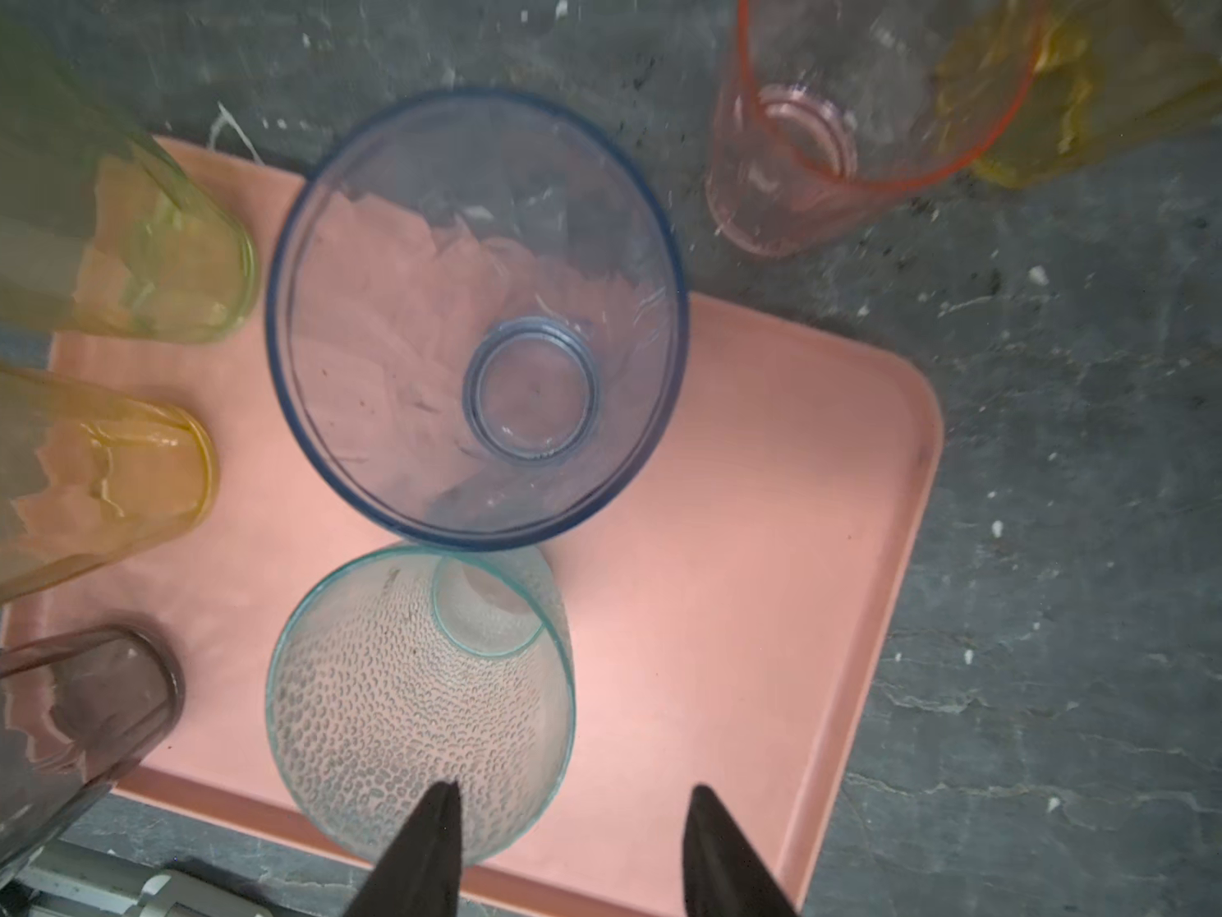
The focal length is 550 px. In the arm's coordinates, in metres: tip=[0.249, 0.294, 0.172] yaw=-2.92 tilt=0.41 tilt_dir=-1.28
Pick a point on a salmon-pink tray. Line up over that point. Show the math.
Salmon-pink tray: at (729, 580)
Going straight down, the gripper lands at: (570, 700)
Error right in the picture ≈ 0.070 m
Error up in the picture ≈ 0.005 m
Picture right, in the arm's axes = (cos(yaw), sin(yaw)) = (cos(-2.92), sin(-2.92)) = (-0.976, -0.220)
Picture up, in the arm's axes = (-sin(yaw), cos(yaw)) = (0.220, -0.976)
Move = error right × picture right + error up × picture up = 0.070 × (-0.976, -0.220) + 0.005 × (0.220, -0.976) = (-0.067, -0.020) m
New position = tip + move = (0.249, 0.294) + (-0.067, -0.020) = (0.182, 0.274) m
Length of the move = √((-0.067)² + (-0.020)²) = 0.070 m
Lined up already (within 0.02 m)? 0.070 ≥ 0.02, so no
